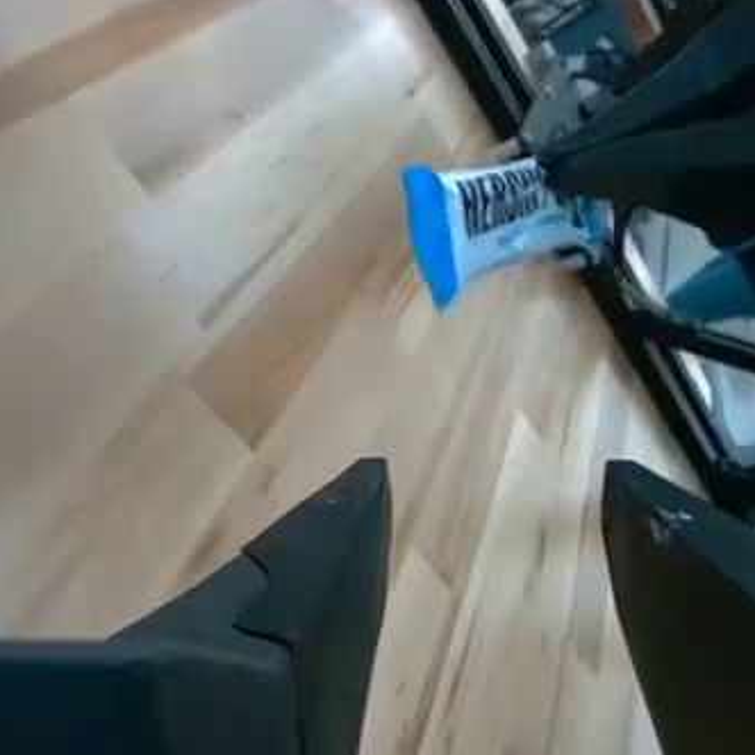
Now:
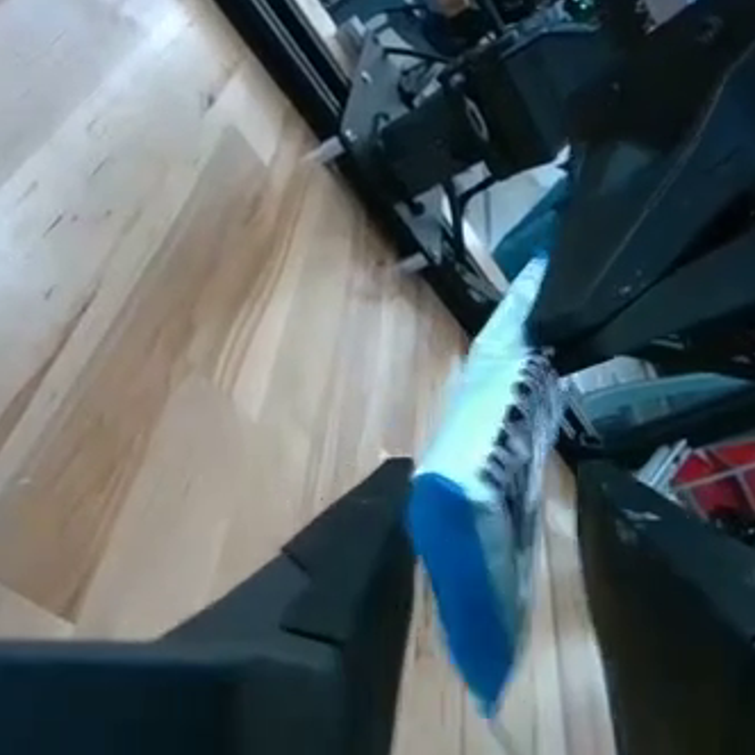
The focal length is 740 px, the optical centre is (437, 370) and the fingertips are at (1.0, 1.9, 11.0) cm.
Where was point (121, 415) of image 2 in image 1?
[309, 313]
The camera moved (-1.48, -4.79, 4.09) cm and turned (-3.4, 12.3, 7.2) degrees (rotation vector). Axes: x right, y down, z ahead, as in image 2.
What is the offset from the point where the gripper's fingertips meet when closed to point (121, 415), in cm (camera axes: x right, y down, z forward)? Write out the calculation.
Same point in image 1: (309, 313)
Lens distortion: small
Corrected for the turn = (309, 313) rotated by (3.4, -12.3, -7.2) degrees = (126, 292)
Shift in y = 292 - 415 = -123 px
Pixels from centre = 292 - 370 = -78 px
Depth = (focal length * move down - pixels from centre * move ahead) / shift = (740 * (-4.79) - (-78) * 4.09) / (-123) = (-3544.6 - (-319.02)) / (-123) = -3225.58 / (-123) = 26.2 cm
Right of the camera = (x - centre x) * depth / focal length = (121 - 437) * 26.2 / 740 = -11.2 cm
Down from the camera = (y - centre y) * depth / focal length = (415 - 370) * 26.2 / 740 = 1.6 cm
From the fingertips = (right, down, depth) - fingertips = (-11.2, 1.6, 26.2) - (1.0, 1.9, 11.0) = (-12.2, -0.3, 15.2) cm
If I closed now, would that point be between the fingertips? no
